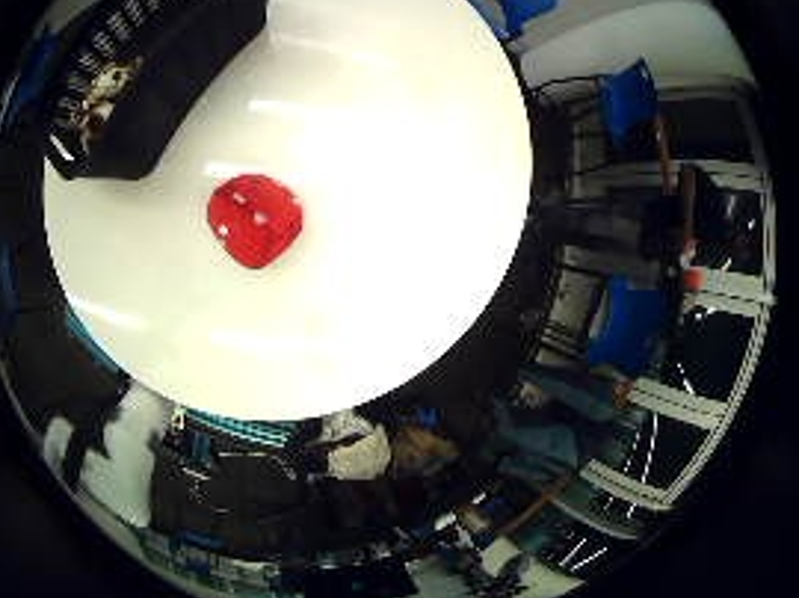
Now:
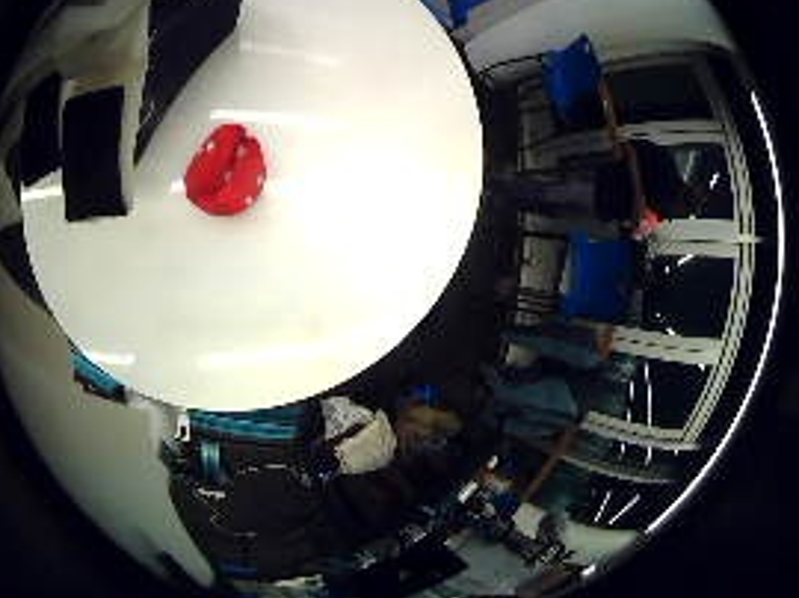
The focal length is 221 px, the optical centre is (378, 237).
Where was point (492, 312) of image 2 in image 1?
[515, 343]
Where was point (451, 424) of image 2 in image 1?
[448, 453]
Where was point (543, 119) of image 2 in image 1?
[594, 145]
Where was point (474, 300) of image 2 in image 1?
[499, 328]
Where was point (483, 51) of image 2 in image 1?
[537, 68]
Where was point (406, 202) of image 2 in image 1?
[438, 235]
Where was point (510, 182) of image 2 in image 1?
[555, 209]
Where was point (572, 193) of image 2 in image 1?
[615, 228]
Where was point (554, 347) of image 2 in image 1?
[569, 393]
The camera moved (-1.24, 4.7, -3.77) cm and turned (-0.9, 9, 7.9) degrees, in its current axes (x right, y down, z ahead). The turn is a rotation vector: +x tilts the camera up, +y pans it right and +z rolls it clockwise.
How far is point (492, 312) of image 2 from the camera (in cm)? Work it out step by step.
Match in image 1: (515, 343)
Lens distortion: too large to triangulate
Estimated depth ≈ 172.0 cm
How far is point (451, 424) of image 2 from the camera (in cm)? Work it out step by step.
Match in image 1: (448, 453)
Lens distortion: too large to triangulate
Estimated depth ≈ 87.2 cm
